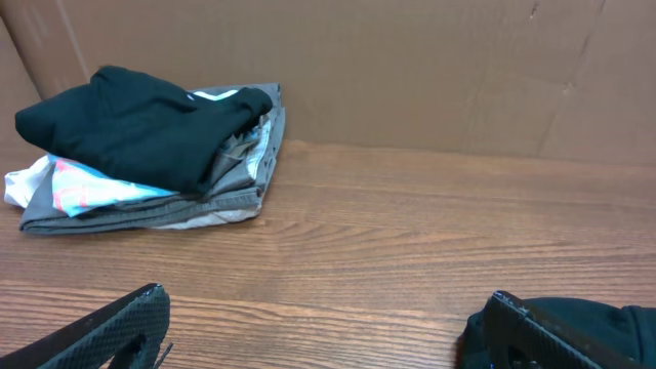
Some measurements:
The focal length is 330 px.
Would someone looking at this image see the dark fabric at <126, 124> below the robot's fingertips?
No.
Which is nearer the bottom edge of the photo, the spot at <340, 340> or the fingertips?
The spot at <340, 340>.
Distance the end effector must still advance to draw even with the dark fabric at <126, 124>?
290mm.
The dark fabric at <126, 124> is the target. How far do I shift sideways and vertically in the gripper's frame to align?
226mm to the left, 30mm down.
